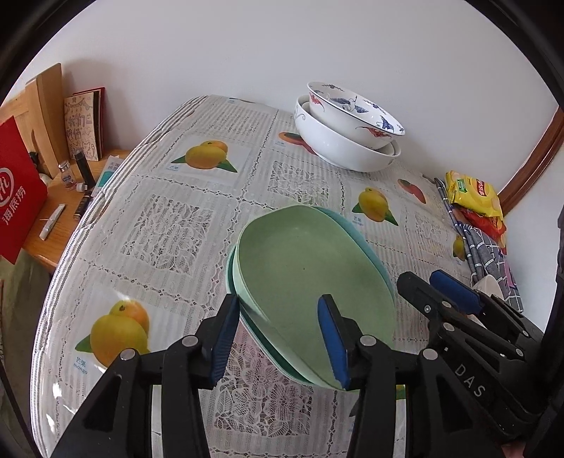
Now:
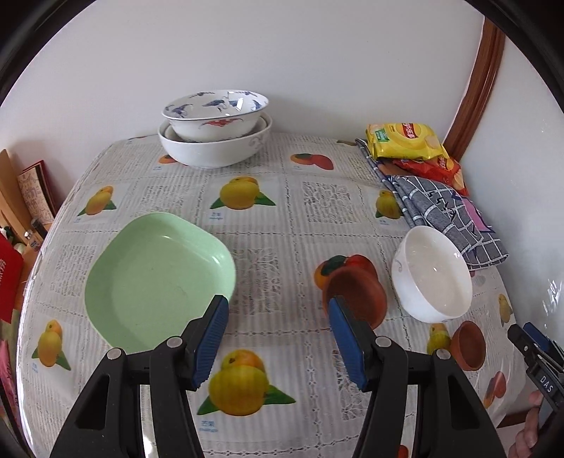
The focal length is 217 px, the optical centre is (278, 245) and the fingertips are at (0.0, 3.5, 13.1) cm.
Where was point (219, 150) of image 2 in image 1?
[367, 158]
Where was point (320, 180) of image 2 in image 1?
[424, 213]
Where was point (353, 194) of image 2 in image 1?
[442, 232]
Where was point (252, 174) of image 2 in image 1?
[377, 188]
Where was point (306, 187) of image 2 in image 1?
[417, 216]
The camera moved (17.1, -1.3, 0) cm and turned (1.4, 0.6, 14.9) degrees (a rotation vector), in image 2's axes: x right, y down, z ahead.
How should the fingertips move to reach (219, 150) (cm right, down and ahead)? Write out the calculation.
Same point in image 1: (367, 158)
Lens distortion: too large to triangulate
Estimated depth ≈ 27.5 cm
Right of the camera ≈ -8.3 cm
Down from the camera ≈ -13.2 cm
Offset = (right, down, depth) − fingertips = (-8.3, -13.2, 27.5) − (0.0, 3.5, 13.1) = (-8.3, -16.7, 14.4) cm
Would the fingertips close on that exact spot? no
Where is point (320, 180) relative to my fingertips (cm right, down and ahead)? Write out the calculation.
Same point in image 1: (424, 213)
Lens distortion: too large to triangulate
Estimated depth ≈ 33.3 cm
Right of the camera ≈ 6.8 cm
Down from the camera ≈ -10.4 cm
Offset = (right, down, depth) − fingertips = (6.8, -10.4, 33.3) − (0.0, 3.5, 13.1) = (6.8, -13.9, 20.2) cm
Would the fingertips close on that exact spot? no
